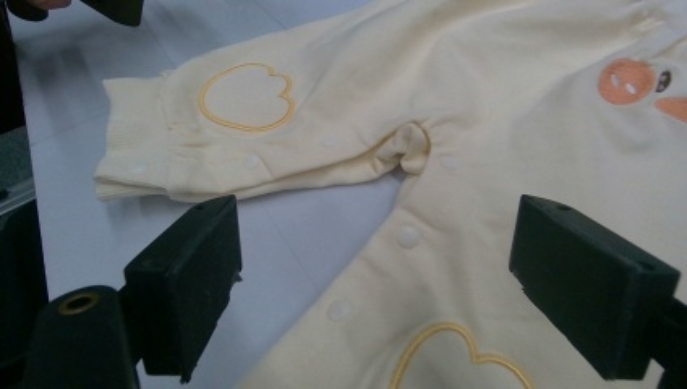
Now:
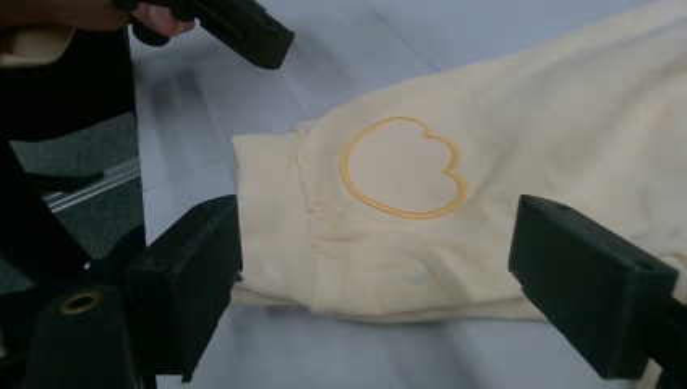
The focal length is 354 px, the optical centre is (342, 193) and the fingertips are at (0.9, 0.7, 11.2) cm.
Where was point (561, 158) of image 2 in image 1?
[359, 77]
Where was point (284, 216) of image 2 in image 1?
[147, 133]
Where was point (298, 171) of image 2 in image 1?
[160, 102]
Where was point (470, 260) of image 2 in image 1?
[289, 147]
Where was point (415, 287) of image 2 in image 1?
[250, 171]
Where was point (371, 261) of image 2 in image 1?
[218, 158]
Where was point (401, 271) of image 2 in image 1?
[240, 162]
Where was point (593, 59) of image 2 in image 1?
[390, 11]
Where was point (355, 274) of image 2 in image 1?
[204, 167]
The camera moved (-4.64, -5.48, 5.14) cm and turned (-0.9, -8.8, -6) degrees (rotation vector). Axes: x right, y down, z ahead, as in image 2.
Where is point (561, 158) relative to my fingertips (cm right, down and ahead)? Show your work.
In image 1: (359, 77)
Lens distortion: small
With the camera's turn undone = (359, 77) rotated by (0.9, 8.8, 6) degrees = (427, 74)
Parallax in x = 427 − 561 = -134 px
Pixels from centre = 427 − 342 = 85 px
Depth = (focal length × move right − pixels from centre × move ahead) / parallax = (354 × (-4.64) − 85 × 5.14) / (-134) = (-1642.56 − 436.9) / (-134) = -2079.46 / (-134) = 15.5 cm
Right of the camera = (x − centre x) × depth / focal length = (561 − 342) × 15.5 / 354 = 9.6 cm
Down from the camera = (y − centre y) × depth / focal length = (158 − 193) × 15.5 / 354 = -1.5 cm
Offset = (right, down, depth) − fingertips = (9.6, -1.5, 15.5) − (0.9, 0.7, 11.2) = (8.7, -2.2, 4.3) cm
Is that point where the fingertips would close? no
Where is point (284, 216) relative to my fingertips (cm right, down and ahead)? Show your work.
In image 1: (147, 133)
Lens distortion: small
With the camera's turn undone = (147, 133) rotated by (0.9, 8.8, 6) degrees = (219, 115)
Parallax in y = 115 − 216 = -101 px
Pixels from centre = 115 − 193 = -78 px
Depth = (focal length × move down − pixels from centre × move ahead) / parallax = (354 × (-5.48) − (-78) × 5.14) / (-101) = (-1939.92 − (-400.92)) / (-101) = -1539 / (-101) = 15.2 cm
Right of the camera = (x − centre x) × depth / focal length = (284 − 342) × 15.2 / 354 = -2.5 cm
Down from the camera = (y − centre y) × depth / focal length = (216 − 193) × 15.2 / 354 = 1.0 cm
Offset = (right, down, depth) − fingertips = (-2.5, 1.0, 15.2) − (0.9, 0.7, 11.2) = (-3.4, 0.3, 4.0) cm
Is that point where the fingertips would close? no
